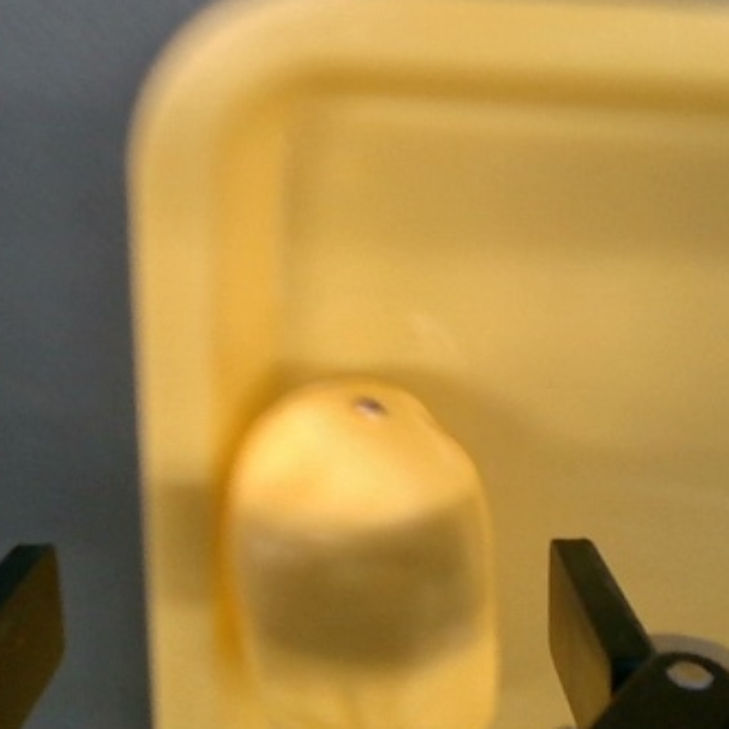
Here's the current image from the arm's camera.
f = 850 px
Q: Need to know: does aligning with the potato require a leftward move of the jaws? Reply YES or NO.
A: NO
